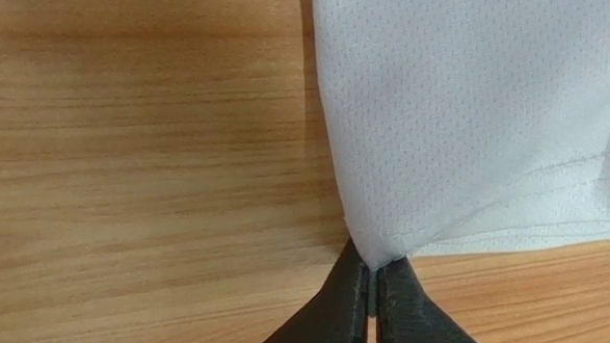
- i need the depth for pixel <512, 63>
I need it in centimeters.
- 12.7 cm.
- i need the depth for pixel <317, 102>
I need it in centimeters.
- 12.7 cm.
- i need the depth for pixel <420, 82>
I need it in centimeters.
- 12.5 cm.
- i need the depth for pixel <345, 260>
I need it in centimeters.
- 12.7 cm.
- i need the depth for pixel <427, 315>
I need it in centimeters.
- 9.7 cm.
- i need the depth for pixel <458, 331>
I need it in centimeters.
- 9.0 cm.
